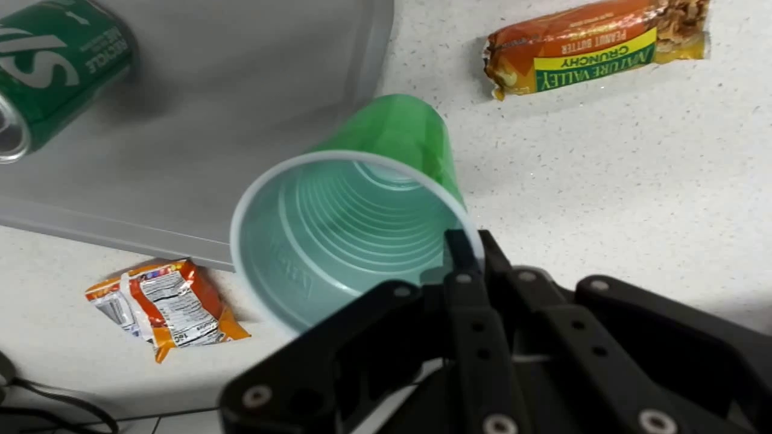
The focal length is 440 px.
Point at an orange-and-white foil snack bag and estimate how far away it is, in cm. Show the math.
Position in the image: (172, 307)
Opposite edges: (152, 262), (177, 348)
Size in the image = √((177 - 152)² + (348 - 262)²) = 90 px
Physical size ≈ 8.6 cm
Depth = focal length · physical size / size in the image = 440 · 8.6 / 90 = 42.0 cm
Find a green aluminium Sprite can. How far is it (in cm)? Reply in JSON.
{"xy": [66, 72], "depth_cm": 23.2}
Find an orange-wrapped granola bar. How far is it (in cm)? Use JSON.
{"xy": [594, 45], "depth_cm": 25.1}
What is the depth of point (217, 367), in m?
0.554
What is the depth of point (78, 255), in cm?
43.0
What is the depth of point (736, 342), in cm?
9.3
